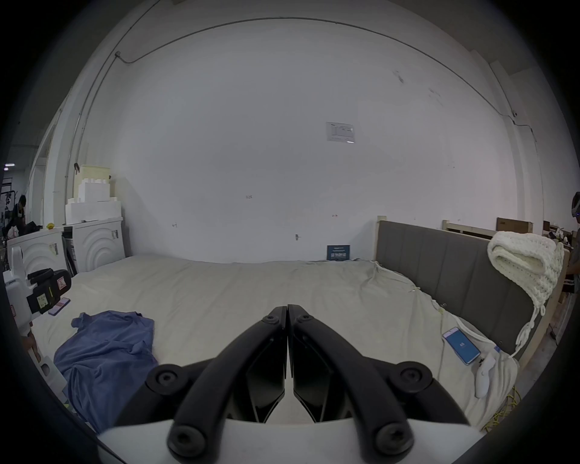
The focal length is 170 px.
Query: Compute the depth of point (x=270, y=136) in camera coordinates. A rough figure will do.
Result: 112 centimetres
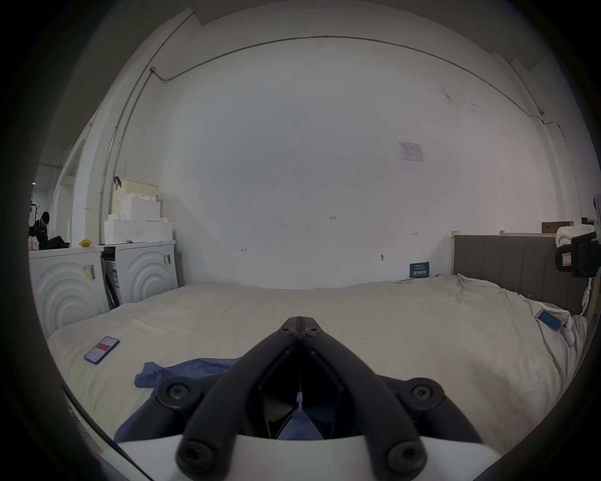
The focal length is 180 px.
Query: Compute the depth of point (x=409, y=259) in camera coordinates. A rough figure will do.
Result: 113 centimetres
